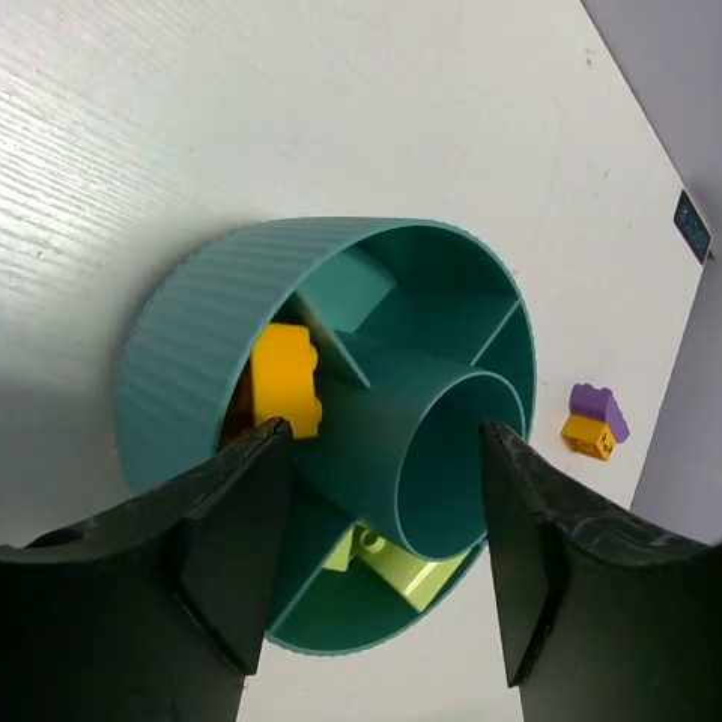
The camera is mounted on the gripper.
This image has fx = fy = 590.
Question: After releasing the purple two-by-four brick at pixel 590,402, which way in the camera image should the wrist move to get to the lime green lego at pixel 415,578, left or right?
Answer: Left

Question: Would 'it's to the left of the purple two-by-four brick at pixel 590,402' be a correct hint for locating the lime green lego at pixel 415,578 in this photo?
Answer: Yes

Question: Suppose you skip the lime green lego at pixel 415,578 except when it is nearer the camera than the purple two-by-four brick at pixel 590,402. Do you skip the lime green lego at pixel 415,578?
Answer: No

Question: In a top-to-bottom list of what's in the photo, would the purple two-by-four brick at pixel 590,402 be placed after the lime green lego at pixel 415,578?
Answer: No

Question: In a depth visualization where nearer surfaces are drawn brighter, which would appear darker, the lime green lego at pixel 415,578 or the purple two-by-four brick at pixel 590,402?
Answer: The purple two-by-four brick

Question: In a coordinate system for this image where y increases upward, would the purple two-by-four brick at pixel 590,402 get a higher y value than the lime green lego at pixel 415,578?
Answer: Yes

